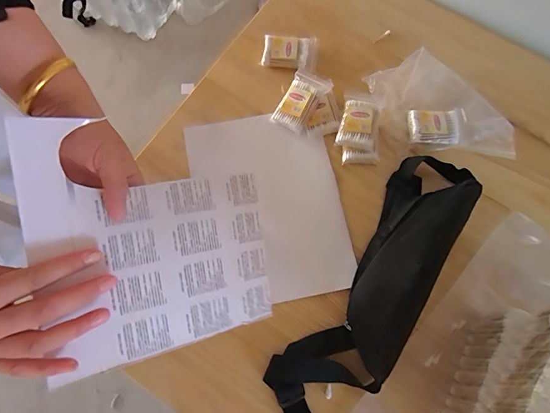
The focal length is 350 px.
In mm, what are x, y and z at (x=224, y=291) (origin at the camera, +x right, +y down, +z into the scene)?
(-51, 86, 360)

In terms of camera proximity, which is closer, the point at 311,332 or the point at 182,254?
the point at 182,254

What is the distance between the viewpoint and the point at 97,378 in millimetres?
968

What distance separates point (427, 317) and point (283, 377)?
216 mm

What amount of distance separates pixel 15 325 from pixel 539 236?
0.622 meters

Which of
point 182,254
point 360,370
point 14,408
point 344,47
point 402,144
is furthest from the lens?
point 14,408

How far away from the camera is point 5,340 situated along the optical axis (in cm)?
26.1

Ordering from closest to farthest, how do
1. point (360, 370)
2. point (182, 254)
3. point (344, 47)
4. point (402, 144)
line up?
1. point (182, 254)
2. point (360, 370)
3. point (402, 144)
4. point (344, 47)

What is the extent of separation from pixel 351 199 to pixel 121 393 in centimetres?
83.8

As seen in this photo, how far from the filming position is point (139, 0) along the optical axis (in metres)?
1.158

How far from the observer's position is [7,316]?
260 mm

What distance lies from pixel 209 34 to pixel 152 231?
124.6 centimetres

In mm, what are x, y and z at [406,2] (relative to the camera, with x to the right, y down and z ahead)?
(241, -374, 644)

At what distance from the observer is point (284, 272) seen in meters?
0.501

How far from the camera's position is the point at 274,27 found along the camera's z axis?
63.3cm

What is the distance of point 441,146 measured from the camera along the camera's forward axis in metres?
0.545

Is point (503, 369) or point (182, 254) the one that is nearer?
point (182, 254)

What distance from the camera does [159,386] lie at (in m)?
0.467

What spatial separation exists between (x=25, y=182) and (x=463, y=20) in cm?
71.7

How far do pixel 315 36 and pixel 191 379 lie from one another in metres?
0.585

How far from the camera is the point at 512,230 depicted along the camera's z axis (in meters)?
0.508

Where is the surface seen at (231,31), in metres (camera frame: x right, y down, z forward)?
(-0.167, -0.675, 1.371)

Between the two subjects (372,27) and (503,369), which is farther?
(372,27)
